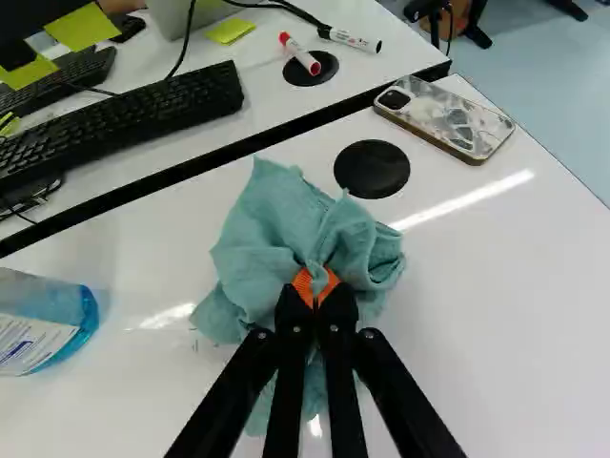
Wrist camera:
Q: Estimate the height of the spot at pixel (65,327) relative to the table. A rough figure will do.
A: Relative to the table, the height of the spot at pixel (65,327) is 3 centimeters.
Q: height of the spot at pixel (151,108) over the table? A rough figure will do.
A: Measured up from the table, the spot at pixel (151,108) is at 3 centimeters.
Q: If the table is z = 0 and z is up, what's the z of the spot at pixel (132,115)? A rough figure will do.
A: Measured up from the table, the spot at pixel (132,115) is at 3 centimeters.
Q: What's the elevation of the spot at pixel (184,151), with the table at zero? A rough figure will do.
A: Measured up from the table, the spot at pixel (184,151) is at 0 centimeters.
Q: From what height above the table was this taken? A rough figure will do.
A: The camera is 22 centimeters above the table.
